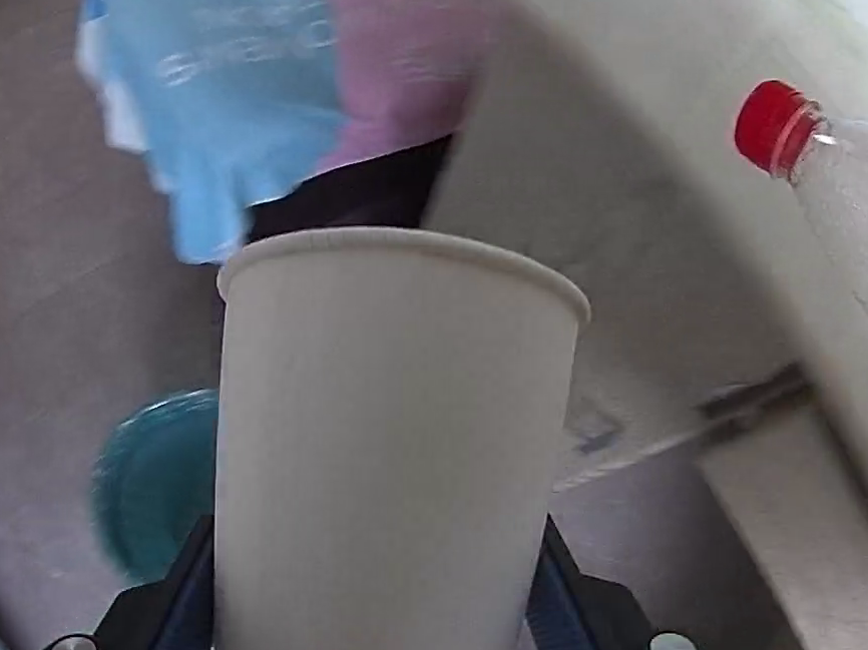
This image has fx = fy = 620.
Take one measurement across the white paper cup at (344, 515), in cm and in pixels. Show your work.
True size ≈ 5.6 cm
Edge pixels: (215, 513), (544, 520)
Apparent size = sqrt((544 - 215)^2 + (520 - 513)^2) = 329 px
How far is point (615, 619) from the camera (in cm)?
8.5
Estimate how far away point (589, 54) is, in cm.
24.8
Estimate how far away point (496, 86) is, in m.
0.42
